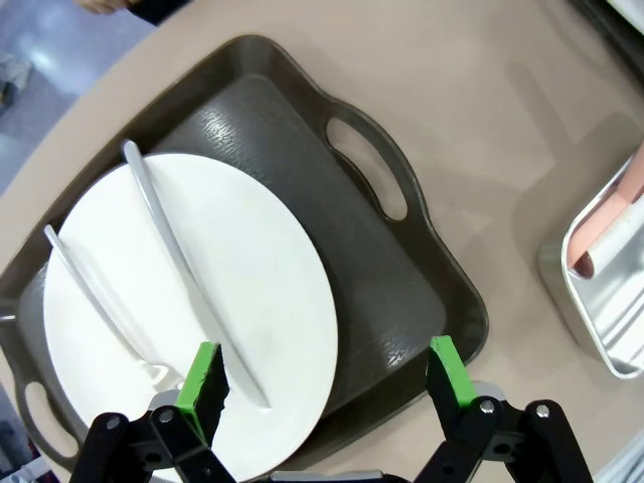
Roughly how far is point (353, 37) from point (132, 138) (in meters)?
0.196

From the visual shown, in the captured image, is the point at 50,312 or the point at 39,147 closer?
the point at 50,312

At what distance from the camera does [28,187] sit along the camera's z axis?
29.4 centimetres

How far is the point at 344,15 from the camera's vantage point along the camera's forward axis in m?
0.268

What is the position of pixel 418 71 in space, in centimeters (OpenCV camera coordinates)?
(7.7, -13.8, 25.9)

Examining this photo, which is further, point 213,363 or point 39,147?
point 39,147

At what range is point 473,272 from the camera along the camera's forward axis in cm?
24.7

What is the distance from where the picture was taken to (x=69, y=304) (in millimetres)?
257

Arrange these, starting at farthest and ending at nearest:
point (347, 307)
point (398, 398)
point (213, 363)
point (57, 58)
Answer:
point (57, 58), point (347, 307), point (398, 398), point (213, 363)

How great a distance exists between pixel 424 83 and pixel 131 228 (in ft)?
0.829

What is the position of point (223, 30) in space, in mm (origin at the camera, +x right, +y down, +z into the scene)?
(-86, -193, 279)

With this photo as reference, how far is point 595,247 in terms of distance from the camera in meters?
0.191

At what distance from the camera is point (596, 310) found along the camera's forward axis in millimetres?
233

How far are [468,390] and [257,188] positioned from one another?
0.608ft

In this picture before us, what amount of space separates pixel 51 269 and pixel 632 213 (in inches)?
18.20

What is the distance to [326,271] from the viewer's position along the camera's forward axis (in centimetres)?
25.4

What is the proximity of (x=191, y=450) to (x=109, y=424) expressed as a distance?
0.028 m

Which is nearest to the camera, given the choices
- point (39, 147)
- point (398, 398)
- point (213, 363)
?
point (213, 363)

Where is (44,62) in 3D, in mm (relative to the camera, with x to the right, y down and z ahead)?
(-1411, -942, 1308)

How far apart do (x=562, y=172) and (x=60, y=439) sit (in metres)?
0.534

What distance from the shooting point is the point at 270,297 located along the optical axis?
24.1cm

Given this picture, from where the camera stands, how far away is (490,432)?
0.082 m

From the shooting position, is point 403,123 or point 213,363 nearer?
point 213,363
